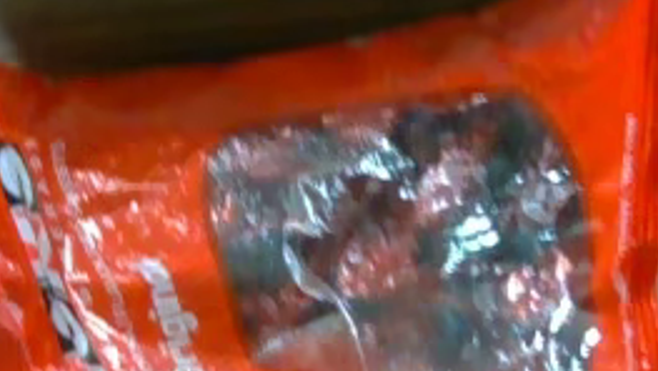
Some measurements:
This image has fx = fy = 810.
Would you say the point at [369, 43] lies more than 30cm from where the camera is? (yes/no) no
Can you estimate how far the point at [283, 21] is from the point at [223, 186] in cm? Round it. 4cm
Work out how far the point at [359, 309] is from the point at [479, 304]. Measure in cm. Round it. 2cm
